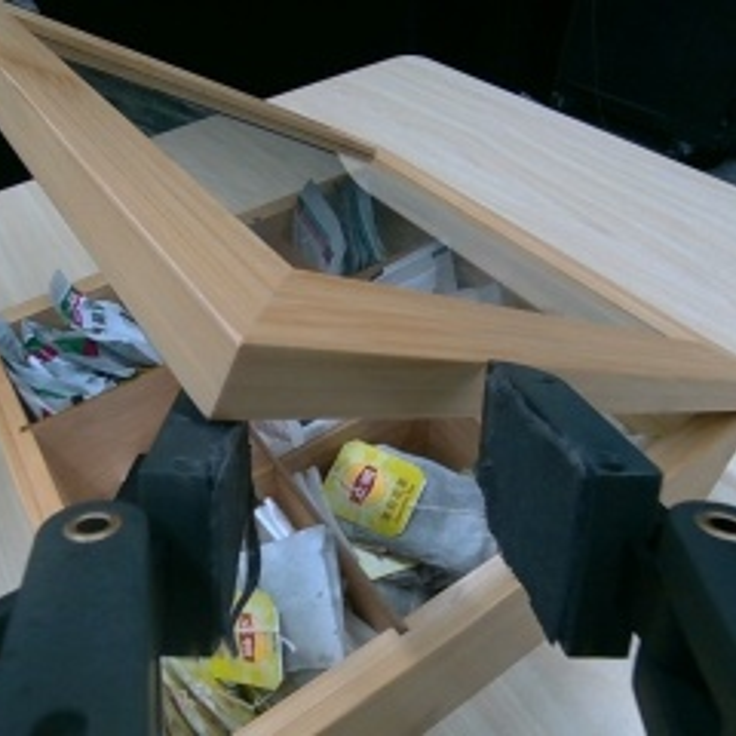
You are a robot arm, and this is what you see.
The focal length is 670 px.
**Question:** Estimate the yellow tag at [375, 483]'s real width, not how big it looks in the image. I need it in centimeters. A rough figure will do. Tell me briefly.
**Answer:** From the image, the width of the yellow tag at [375, 483] is estimated at 3 centimeters.

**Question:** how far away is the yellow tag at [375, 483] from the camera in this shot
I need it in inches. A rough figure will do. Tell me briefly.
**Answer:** Looking through the camera, the yellow tag at [375, 483] is about 9 inches away.

